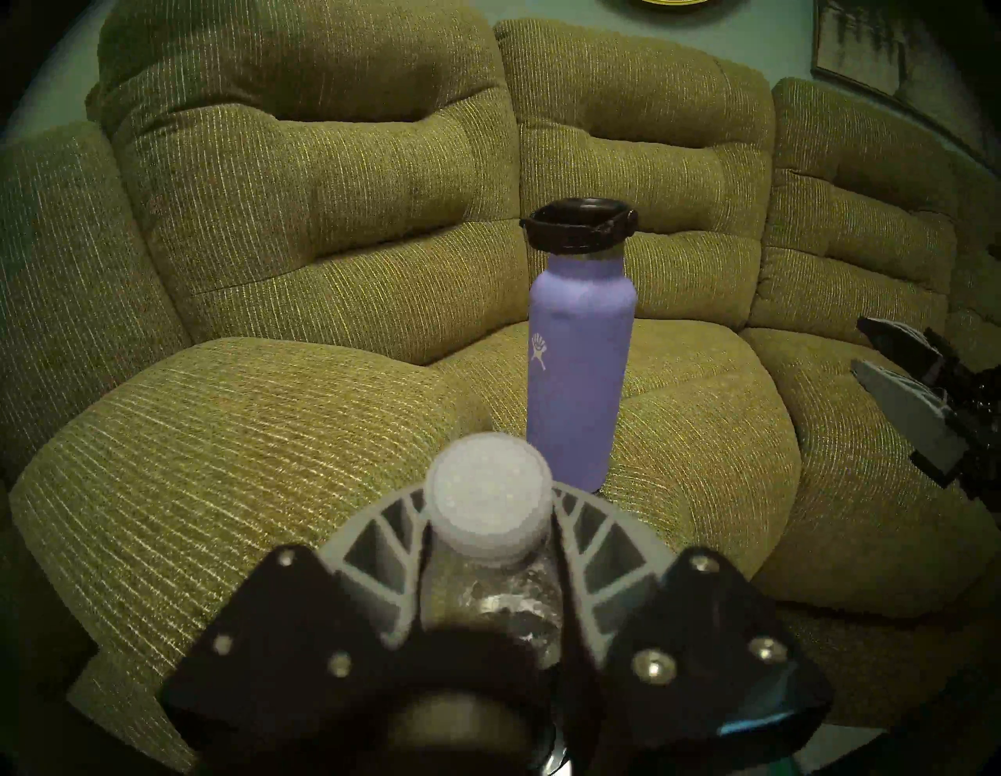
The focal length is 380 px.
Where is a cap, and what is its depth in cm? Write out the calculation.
Position in the image: (488, 486)
Opposite edges: (486, 564), (489, 432)
Size in pixels = √((489 − 486)² + (564 − 432)²) = 132 px
Physical size ≈ 3.5 cm
Distance from the camera = focal length × physical size ÷ size in pixels = 380 × 3.5 ÷ 132 = 10.1 cm
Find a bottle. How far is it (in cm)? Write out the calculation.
Position in the image: (582, 303)
Opposite edges: (528, 345), (629, 345)
Size in pixels = 629 − 528 = 101 px
Physical size ≈ 6.8 cm
Distance from the camera = focal length × physical size ÷ size in pixels = 380 × 6.8 ÷ 101 = 25.6 cm
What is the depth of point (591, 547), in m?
0.087
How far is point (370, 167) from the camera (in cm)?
53.2
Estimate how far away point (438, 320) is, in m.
0.644
